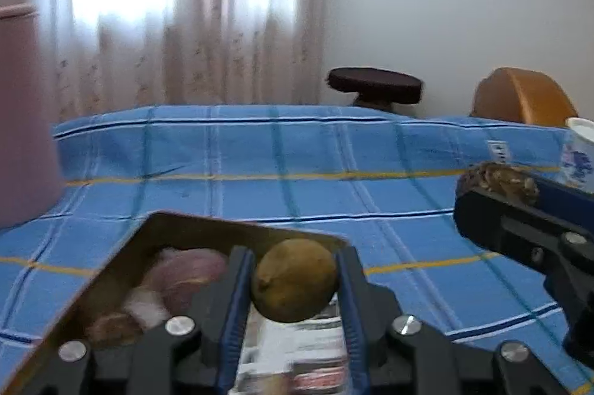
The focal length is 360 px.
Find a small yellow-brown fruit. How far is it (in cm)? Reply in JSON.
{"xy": [296, 278], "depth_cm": 10.5}
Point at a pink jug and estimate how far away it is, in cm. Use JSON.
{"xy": [7, 180], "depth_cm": 27.4}
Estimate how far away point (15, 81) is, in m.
0.263
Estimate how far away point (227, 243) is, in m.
0.252
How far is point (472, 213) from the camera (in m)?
0.115
